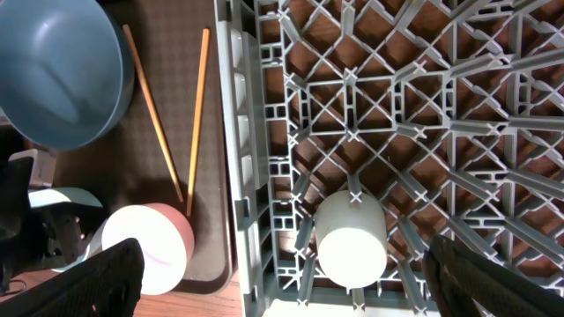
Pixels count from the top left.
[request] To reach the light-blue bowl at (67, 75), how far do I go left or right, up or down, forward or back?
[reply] left: 11.8 inches, up: 0.4 inches, forward: 13.2 inches
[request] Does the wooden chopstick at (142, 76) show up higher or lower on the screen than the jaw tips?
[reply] higher
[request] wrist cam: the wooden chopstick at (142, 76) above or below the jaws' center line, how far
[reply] up: 0.5 inches
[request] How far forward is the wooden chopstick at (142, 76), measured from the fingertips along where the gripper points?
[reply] roughly 12.1 inches
